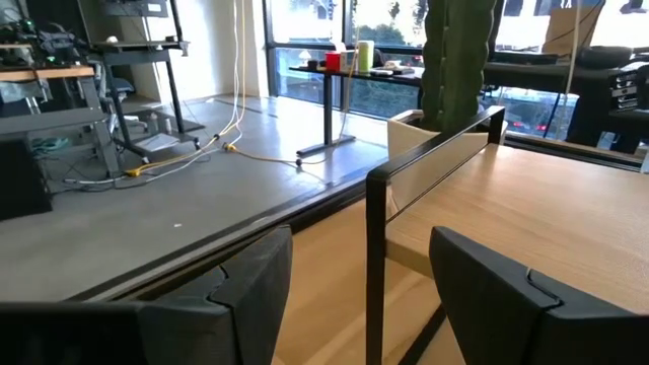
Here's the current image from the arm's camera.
Pixel (477, 206) has a depth from the camera of 0.20m.
From the viewpoint of this photo, pixel (7, 271) is 1.59m away.
From where the picture was taken, pixel (387, 38) is about 3.41m away.
